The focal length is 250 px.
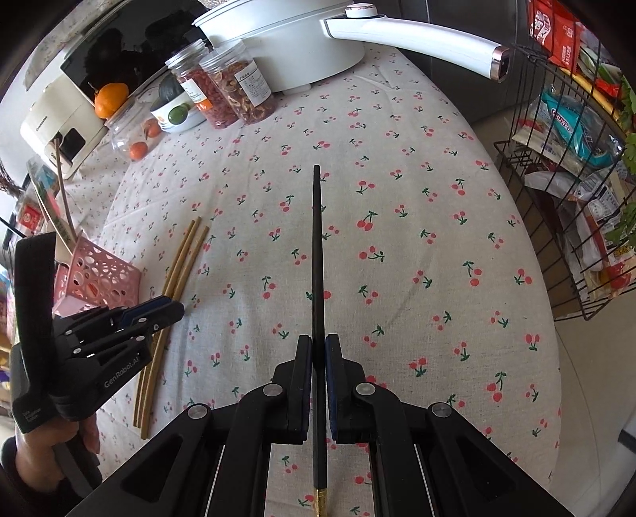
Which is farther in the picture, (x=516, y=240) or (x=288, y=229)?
(x=288, y=229)

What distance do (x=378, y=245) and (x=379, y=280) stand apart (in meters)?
0.03

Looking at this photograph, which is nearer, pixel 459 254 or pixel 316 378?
pixel 316 378

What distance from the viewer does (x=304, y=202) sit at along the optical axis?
0.20 metres

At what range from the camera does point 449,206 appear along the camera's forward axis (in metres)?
0.17

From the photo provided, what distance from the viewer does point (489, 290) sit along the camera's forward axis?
5.31 inches

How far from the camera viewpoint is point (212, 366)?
17.5 centimetres

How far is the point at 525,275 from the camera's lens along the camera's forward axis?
0.13 metres

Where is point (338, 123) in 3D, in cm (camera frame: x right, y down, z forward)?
(2.0, -17.2, 22.9)

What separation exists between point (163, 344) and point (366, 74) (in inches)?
16.40

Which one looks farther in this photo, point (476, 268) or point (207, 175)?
point (207, 175)

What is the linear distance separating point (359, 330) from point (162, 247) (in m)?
0.24

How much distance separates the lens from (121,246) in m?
0.28

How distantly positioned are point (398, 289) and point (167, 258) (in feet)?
0.77

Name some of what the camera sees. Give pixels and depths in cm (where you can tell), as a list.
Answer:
- holder [99, 274]
- black chopstick [317, 238]: 15.2 cm
- long handle [417, 40]
- black wire rack [557, 179]

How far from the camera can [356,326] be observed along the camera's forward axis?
0.16m

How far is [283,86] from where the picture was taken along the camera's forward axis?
255 mm

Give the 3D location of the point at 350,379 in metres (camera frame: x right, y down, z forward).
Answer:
(0.011, 0.037, 0.086)
